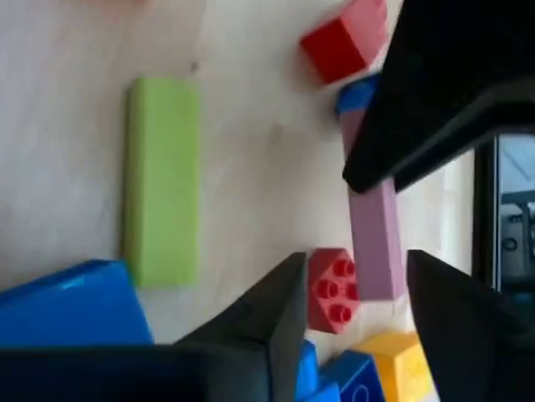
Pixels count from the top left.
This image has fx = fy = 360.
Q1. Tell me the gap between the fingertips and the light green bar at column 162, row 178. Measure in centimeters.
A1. 7.3

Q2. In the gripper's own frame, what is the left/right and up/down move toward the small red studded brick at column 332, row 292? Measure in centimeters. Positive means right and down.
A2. -0.3, 5.0

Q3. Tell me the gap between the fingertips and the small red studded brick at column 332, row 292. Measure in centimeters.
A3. 7.7

